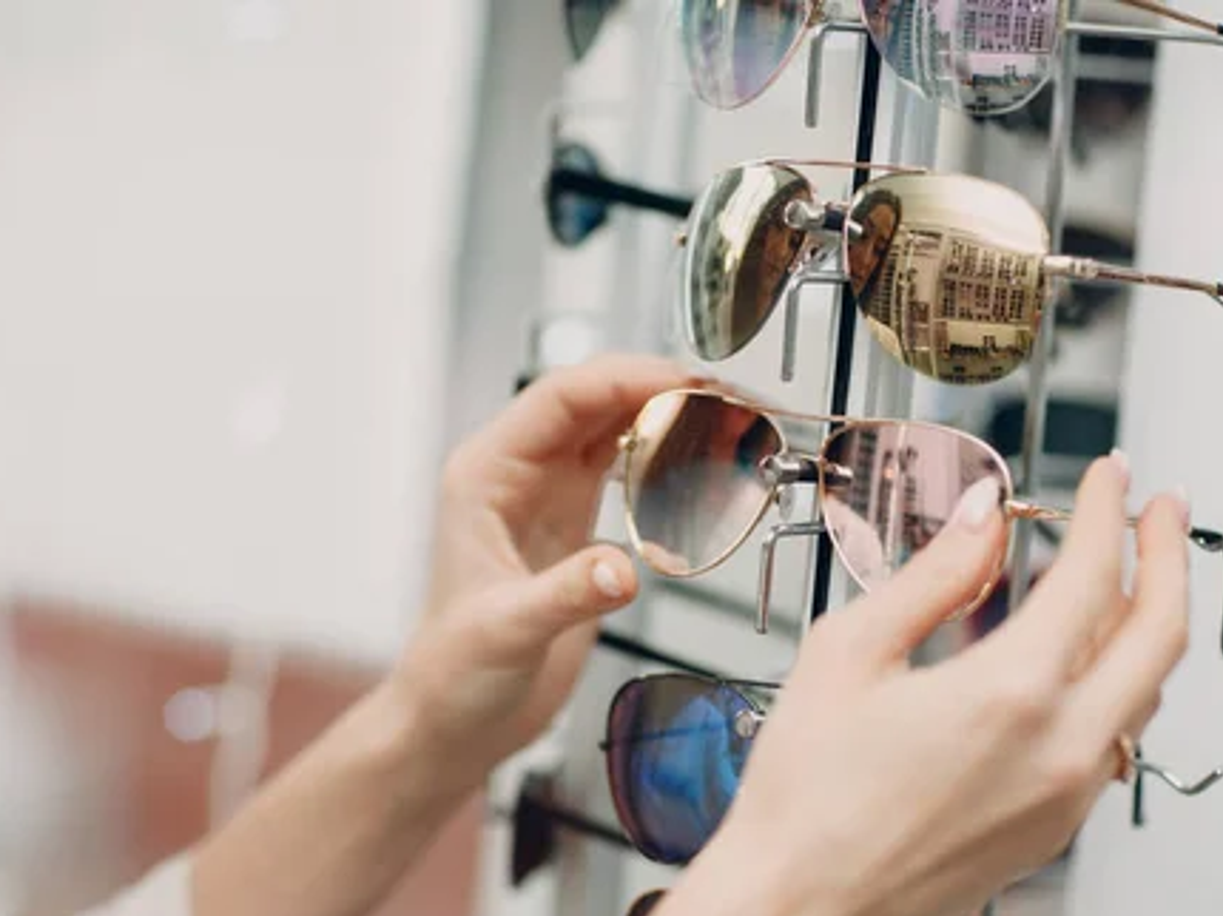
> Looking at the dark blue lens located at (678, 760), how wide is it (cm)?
Around 5.8 cm
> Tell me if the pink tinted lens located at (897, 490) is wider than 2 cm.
Yes
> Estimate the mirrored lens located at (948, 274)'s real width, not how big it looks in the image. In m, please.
Around 0.056 m
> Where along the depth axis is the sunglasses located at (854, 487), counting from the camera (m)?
Around 0.655 m
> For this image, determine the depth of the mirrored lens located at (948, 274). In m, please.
Around 0.630 m
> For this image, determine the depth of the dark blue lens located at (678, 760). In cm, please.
Around 71.5 cm
